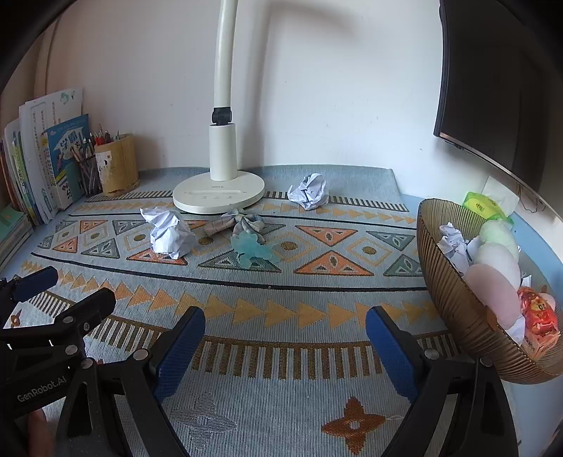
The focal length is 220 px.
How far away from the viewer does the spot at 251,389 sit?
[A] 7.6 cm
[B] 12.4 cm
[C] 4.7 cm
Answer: [B] 12.4 cm
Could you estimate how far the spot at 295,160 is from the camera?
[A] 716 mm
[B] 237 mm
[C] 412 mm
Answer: [C] 412 mm
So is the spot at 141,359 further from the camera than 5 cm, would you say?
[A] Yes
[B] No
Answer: [A] Yes
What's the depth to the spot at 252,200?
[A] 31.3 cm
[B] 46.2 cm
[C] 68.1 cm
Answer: [A] 31.3 cm
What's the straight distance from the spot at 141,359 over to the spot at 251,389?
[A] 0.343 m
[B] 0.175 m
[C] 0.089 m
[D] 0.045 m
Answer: [C] 0.089 m
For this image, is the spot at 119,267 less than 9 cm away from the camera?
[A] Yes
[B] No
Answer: [B] No
